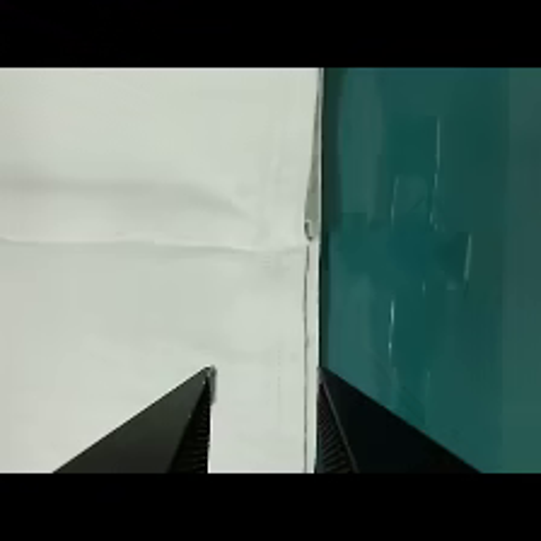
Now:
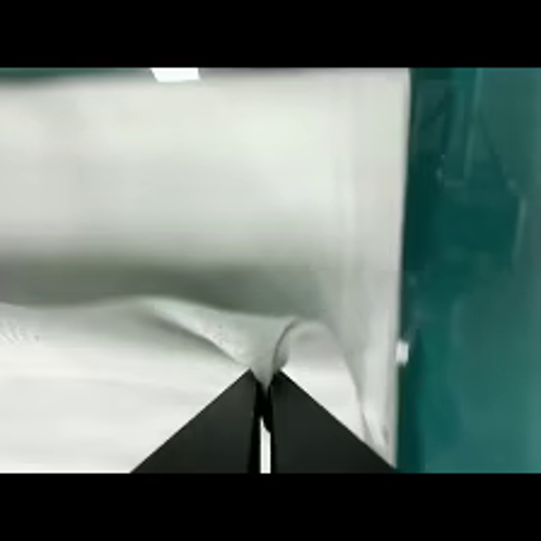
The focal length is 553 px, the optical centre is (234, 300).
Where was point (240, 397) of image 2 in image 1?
on the gripper
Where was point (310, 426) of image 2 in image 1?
on the gripper
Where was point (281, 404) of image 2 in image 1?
on the gripper
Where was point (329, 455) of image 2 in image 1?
on the gripper
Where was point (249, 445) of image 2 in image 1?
on the gripper
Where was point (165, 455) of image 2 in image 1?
on the gripper
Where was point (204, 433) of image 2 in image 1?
on the gripper
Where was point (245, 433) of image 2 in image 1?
on the gripper
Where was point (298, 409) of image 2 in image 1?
on the gripper
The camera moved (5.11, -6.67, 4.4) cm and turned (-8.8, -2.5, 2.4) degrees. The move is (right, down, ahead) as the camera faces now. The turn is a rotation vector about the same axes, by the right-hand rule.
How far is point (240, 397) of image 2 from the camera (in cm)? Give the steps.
Match in image 1: it moves with the camera, so can't triangulate
Depth ≈ 14.1 cm
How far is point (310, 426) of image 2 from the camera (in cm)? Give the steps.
Match in image 1: it moves with the camera, so can't triangulate
Depth ≈ 12.5 cm
